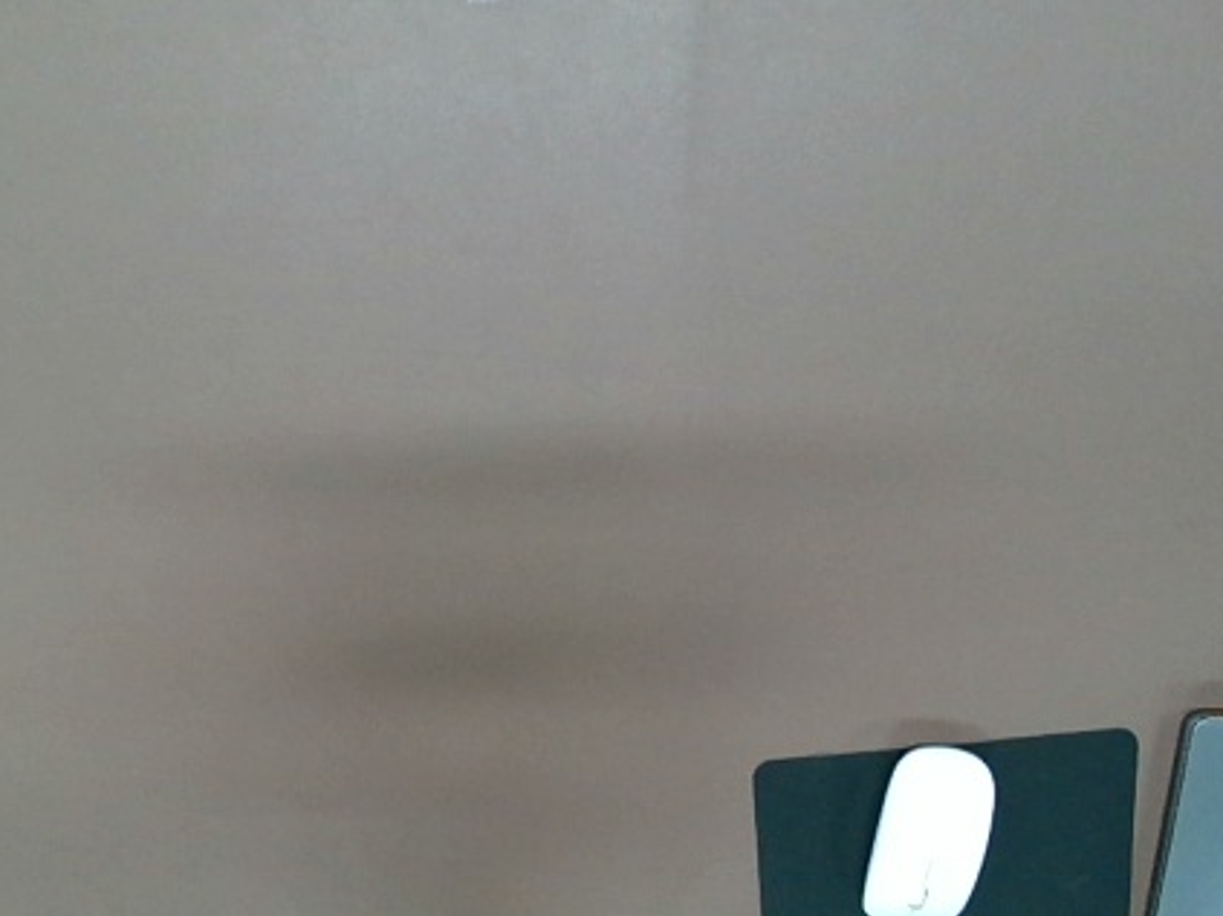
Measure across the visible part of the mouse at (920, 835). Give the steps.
True span ≈ 5.8 cm
Edge pixels: (880, 825), (984, 851)
Span in the image = √((984 - 880)² + (851 - 825)²) = 107 px
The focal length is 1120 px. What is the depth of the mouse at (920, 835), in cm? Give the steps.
Depth = focal length · true span / span in the image = 1120 · 5.8 / 107 = 60.7 cm
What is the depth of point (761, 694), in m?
0.603
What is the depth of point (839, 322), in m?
0.540
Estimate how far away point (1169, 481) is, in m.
0.555
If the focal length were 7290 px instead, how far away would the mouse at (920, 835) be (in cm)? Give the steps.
Depth = focal length · true span / span in the image = 7290 · 5.8 / 107 = 395.2 cm
